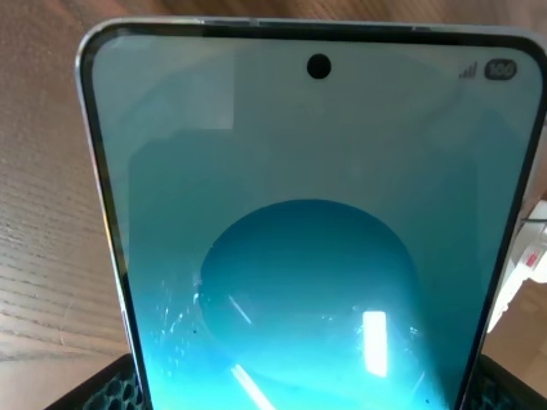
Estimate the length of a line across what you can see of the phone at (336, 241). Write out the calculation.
Real size ≈ 7.1 cm
Opposite edges: (110, 241), (510, 241)
Size in the image = 510 - 110 = 400 px
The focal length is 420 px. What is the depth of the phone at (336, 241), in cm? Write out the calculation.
Depth = focal length × real size / size in the image = 420 × 7.1 / 400 = 7.5 cm
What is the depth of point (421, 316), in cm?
8.1
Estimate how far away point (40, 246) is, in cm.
23.1
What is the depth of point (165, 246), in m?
0.075
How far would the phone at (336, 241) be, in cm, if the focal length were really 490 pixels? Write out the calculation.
Depth = focal length × real size / size in the image = 490 × 7.1 / 400 = 8.7 cm
